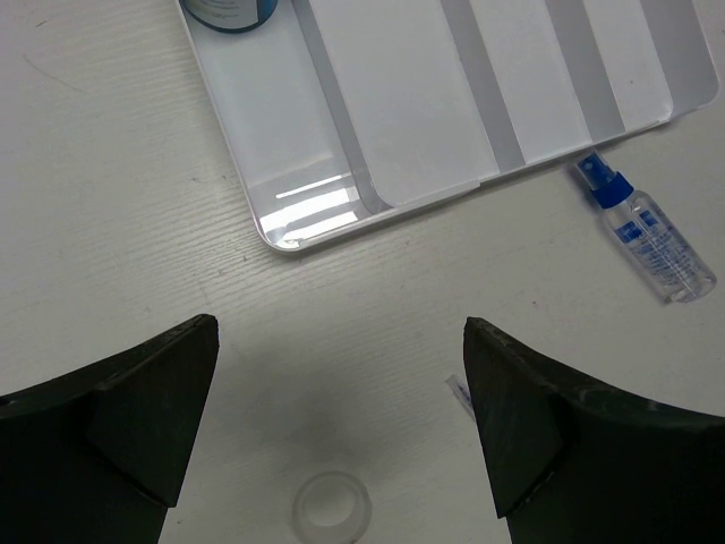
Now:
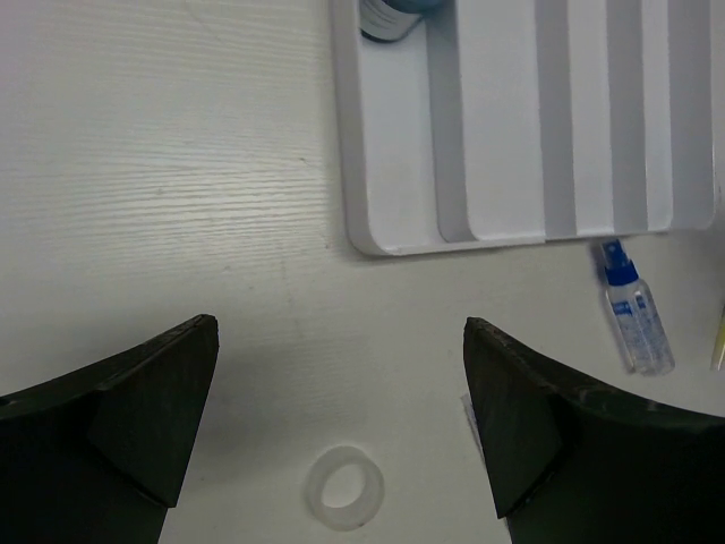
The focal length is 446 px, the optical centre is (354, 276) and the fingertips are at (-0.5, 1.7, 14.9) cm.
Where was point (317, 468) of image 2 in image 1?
[299, 492]
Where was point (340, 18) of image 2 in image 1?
[182, 23]
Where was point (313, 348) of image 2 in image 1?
[257, 366]
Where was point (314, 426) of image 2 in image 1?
[284, 450]
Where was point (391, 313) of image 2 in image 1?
[336, 309]
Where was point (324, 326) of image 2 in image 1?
[264, 341]
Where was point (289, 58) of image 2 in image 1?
[152, 82]
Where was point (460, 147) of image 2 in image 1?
[346, 110]
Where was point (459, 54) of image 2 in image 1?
[311, 6]
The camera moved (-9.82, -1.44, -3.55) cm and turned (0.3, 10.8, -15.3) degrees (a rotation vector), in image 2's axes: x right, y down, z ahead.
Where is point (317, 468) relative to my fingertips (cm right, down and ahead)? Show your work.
Same point in image 1: (299, 492)
Lens distortion: small
With the camera's turn undone = (299, 492) rotated by (-0.3, -10.8, 15.3) degrees = (151, 472)
Shift in x = 151 - 317 = -166 px
Pixels from centre = 151 - 354 = -203 px
Depth = (focal length * move right - pixels from centre * move ahead) / shift = (446 * (-9.82) - (-203) * (-3.55)) / (-166) = (-4379.72 - 720.65) / (-166) = -5100.37 / (-166) = 30.7 cm
Right of the camera = (x - centre x) * depth / focal length = (317 - 354) * 30.7 / 446 = -2.5 cm
Down from the camera = (y - centre y) * depth / focal length = (468 - 276) * 30.7 / 446 = 13.2 cm
Offset = (right, down, depth) - fingertips = (-2.5, 13.2, 30.7) - (-0.5, 1.7, 14.9) = (-2.0, 11.5, 15.8) cm
Between the fingers? no
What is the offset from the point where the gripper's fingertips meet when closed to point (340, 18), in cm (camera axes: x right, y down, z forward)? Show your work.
Same point in image 1: (182, 23)
Lens distortion: small
With the camera's turn undone = (182, 23) rotated by (-0.3, -10.8, 15.3) degrees = (161, -45)
Shift in x = 161 - 340 = -179 px
Pixels from centre = 161 - 354 = -193 px
Depth = (focal length * move right - pixels from centre * move ahead) / shift = (446 * (-9.82) - (-193) * (-3.55)) / (-179) = (-4379.72 - 685.15) / (-179) = -5064.87 / (-179) = 28.3 cm
Right of the camera = (x - centre x) * depth / focal length = (340 - 354) * 28.3 / 446 = -0.9 cm
Down from the camera = (y - centre y) * depth / focal length = (18 - 276) * 28.3 / 446 = -16.4 cm
Offset = (right, down, depth) - fingertips = (-0.9, -16.4, 28.3) - (-0.5, 1.7, 14.9) = (-0.4, -18.1, 13.4) cm
Between the fingers? no
